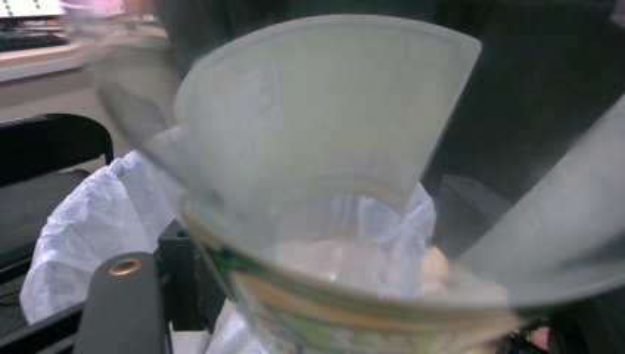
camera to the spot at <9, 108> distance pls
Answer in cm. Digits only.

114.0

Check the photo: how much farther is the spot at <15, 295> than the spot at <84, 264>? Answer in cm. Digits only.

93.3

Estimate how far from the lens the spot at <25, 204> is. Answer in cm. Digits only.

92.4

